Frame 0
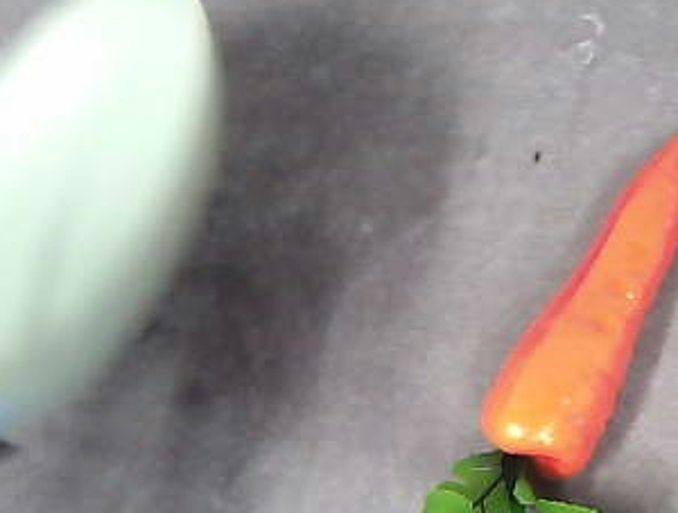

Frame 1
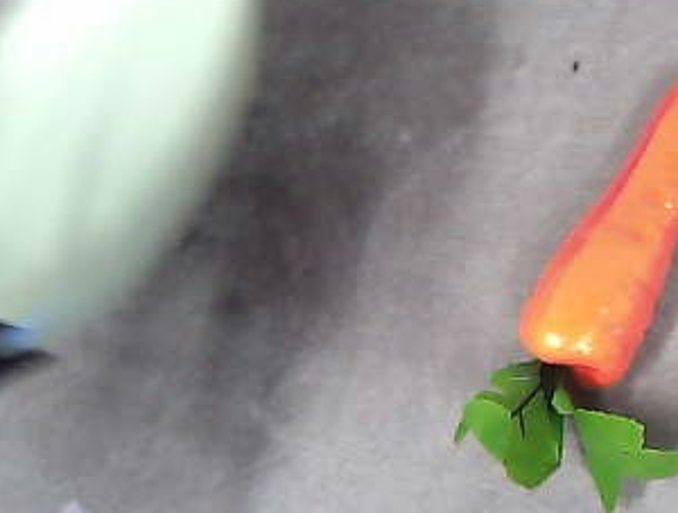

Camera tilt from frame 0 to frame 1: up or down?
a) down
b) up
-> a
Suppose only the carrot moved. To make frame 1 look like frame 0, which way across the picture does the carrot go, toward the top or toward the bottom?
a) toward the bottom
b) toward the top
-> a
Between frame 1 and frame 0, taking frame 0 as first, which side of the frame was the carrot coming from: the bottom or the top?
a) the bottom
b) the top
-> a
